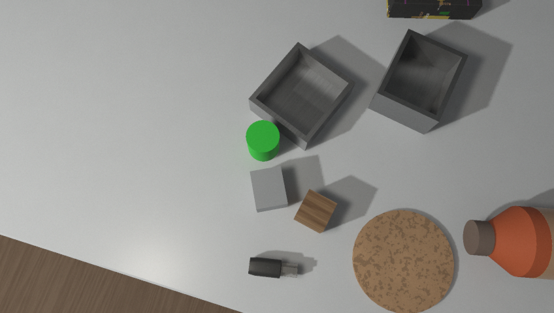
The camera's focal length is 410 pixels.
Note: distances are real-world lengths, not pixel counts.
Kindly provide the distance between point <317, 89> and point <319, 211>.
12.8 cm
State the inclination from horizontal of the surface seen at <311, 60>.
89°
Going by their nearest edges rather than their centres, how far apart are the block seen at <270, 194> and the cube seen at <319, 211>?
1.1 cm
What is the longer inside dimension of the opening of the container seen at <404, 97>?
6.5 cm
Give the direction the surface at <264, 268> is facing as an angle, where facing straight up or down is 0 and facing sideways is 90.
1°
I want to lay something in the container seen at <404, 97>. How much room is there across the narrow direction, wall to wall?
5.2 cm
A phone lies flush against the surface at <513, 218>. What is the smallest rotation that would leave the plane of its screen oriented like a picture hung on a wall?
35°
